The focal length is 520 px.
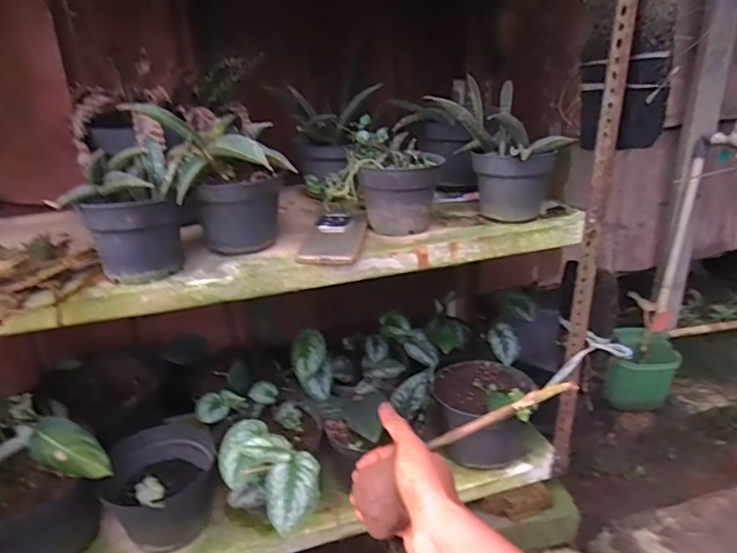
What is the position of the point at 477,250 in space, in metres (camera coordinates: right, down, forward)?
(0.147, -0.035, 0.716)

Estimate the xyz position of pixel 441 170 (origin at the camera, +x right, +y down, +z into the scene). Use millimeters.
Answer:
(129, -187, 933)

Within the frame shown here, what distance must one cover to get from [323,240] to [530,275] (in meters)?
0.81

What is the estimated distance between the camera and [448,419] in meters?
0.89

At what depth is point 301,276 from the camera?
2.140ft

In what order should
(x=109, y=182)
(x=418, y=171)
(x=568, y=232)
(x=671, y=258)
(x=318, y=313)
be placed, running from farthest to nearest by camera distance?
(x=671, y=258) → (x=318, y=313) → (x=568, y=232) → (x=418, y=171) → (x=109, y=182)

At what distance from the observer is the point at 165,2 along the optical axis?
3.007ft

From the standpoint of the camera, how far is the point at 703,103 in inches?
48.20

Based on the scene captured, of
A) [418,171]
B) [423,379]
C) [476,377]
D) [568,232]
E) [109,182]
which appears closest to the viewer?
[109,182]

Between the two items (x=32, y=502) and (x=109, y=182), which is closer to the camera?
(x=109, y=182)

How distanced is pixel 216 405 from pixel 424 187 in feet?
1.54

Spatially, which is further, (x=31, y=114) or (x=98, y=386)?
(x=98, y=386)

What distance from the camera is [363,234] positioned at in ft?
2.35

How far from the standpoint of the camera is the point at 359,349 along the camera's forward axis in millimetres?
1067

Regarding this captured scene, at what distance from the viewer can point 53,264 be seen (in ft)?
2.00

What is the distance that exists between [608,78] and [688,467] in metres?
1.07

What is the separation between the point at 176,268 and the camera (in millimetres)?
639

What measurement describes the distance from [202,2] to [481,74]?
526 millimetres

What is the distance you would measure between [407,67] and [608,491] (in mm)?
1027

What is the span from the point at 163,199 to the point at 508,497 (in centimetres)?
73.9

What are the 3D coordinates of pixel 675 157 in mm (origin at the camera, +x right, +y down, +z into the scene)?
(744, -289, 1289)

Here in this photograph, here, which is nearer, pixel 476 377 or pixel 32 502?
pixel 32 502

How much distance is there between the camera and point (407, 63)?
1028 mm
